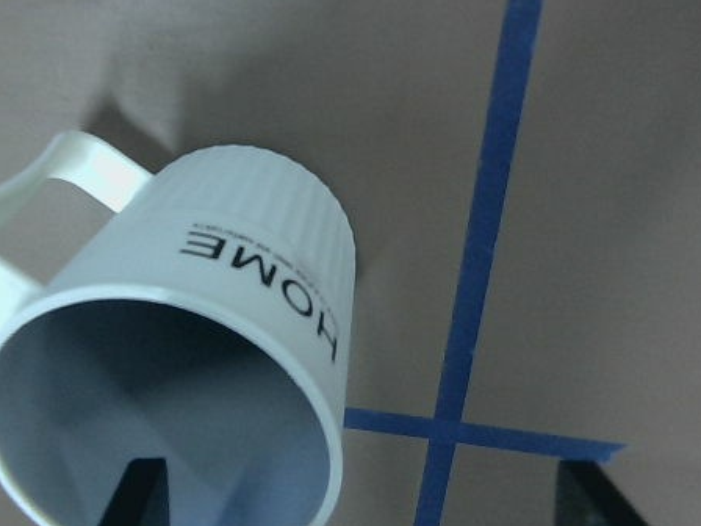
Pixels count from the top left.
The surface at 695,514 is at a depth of 270mm.
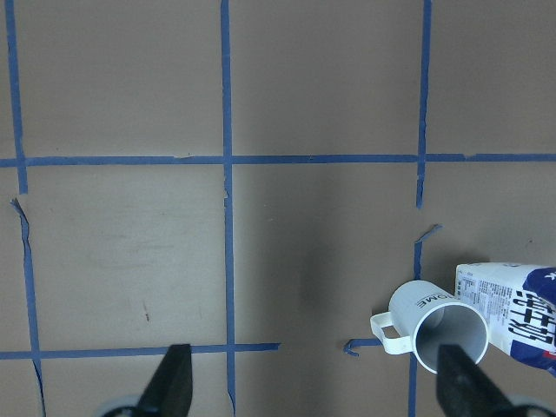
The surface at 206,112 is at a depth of 479mm.
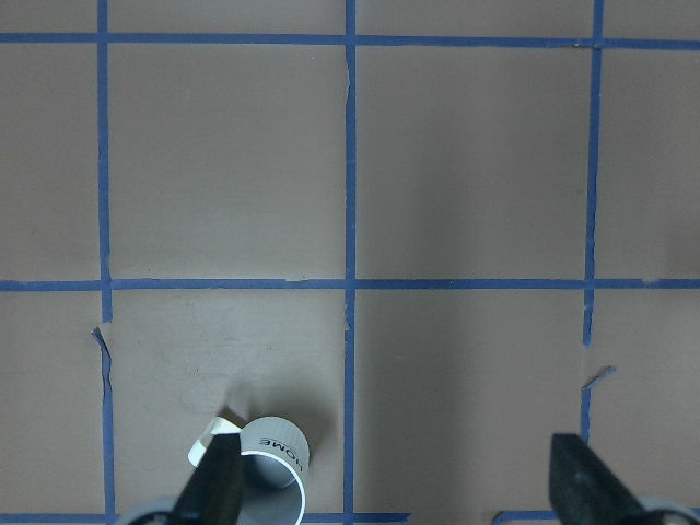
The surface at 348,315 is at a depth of 507mm.
